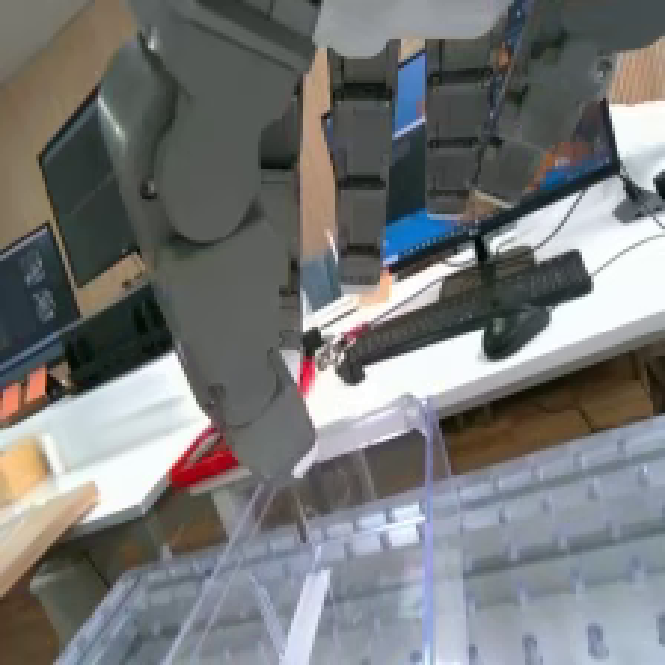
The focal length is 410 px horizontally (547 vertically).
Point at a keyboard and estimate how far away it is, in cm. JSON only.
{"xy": [565, 277], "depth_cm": 65.2}
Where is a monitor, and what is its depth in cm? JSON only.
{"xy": [96, 230], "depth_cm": 117.8}
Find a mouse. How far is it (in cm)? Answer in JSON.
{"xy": [506, 333], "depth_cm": 55.6}
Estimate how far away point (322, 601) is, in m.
0.240
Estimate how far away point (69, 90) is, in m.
3.186
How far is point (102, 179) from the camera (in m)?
1.128
